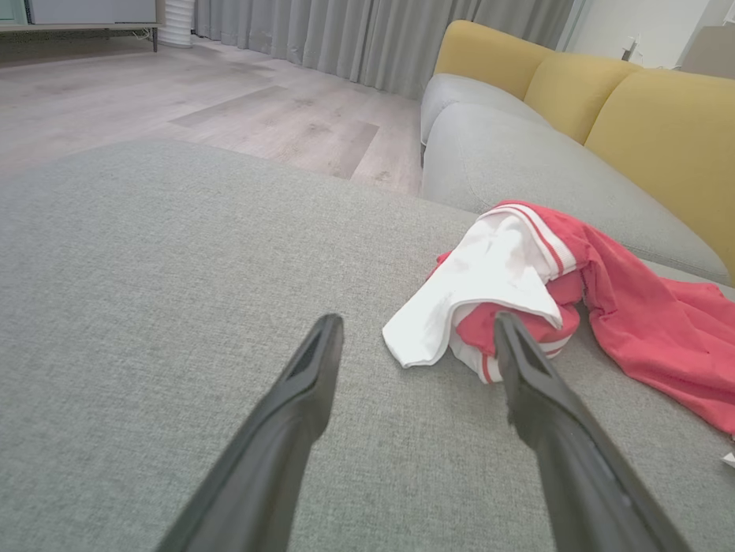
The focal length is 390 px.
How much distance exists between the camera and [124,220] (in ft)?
0.938

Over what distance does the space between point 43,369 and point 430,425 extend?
0.177 metres

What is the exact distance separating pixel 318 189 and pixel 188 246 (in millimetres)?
163

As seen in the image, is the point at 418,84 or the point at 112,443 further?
the point at 418,84

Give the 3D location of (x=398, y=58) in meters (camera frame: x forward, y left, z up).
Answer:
(3.353, -0.274, 1.874)

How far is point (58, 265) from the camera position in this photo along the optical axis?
0.237 meters

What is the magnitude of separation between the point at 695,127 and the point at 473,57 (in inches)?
76.28

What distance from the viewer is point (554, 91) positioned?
1941 mm

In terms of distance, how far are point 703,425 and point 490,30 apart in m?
2.897

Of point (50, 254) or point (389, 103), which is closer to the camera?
point (50, 254)

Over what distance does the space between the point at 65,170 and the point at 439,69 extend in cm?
273.2

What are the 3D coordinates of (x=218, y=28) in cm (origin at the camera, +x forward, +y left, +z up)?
(346.2, 125.0, 210.3)

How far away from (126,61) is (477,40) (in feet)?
6.697

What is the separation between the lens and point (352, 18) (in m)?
3.266

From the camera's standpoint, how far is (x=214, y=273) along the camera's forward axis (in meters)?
0.250

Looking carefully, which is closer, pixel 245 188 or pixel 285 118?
pixel 245 188

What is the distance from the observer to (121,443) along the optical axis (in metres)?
0.161

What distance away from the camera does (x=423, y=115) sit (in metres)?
2.116

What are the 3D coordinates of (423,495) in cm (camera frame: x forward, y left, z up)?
(16.0, -2.4, -9.5)

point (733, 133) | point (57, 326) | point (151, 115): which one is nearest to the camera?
point (57, 326)

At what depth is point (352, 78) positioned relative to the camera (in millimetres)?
3494

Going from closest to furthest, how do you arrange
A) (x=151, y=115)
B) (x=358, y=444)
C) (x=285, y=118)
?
(x=358, y=444) < (x=151, y=115) < (x=285, y=118)

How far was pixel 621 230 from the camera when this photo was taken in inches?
24.24
